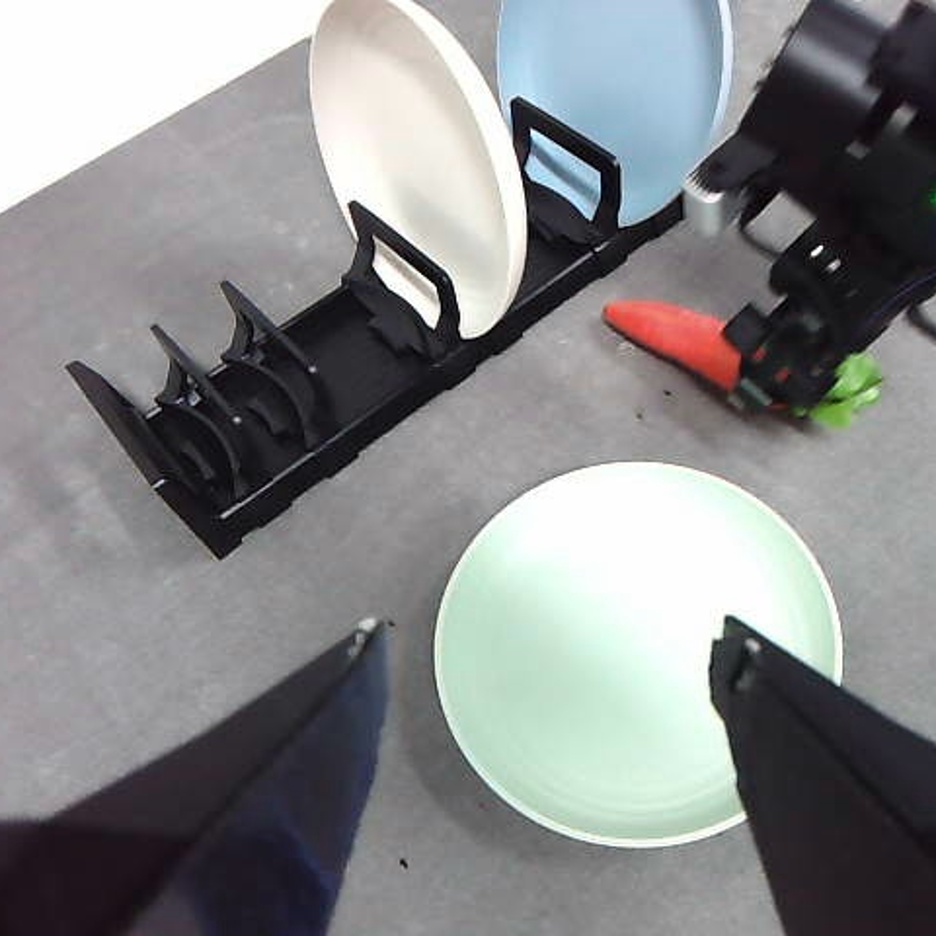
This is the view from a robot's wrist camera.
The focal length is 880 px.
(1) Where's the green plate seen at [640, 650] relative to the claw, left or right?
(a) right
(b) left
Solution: (a) right
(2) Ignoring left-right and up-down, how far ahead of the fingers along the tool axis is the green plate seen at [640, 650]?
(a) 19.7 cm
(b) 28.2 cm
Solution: (b) 28.2 cm
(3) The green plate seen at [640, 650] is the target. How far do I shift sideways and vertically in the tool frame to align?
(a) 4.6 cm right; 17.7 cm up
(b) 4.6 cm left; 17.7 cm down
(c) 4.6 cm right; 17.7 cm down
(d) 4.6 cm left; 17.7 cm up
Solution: (c) 4.6 cm right; 17.7 cm down
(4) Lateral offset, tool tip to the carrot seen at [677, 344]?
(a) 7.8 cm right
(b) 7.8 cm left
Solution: (a) 7.8 cm right
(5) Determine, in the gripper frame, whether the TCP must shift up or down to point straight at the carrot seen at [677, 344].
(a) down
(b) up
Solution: (a) down
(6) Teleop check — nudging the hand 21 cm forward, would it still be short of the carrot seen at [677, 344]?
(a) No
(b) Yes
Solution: (b) Yes
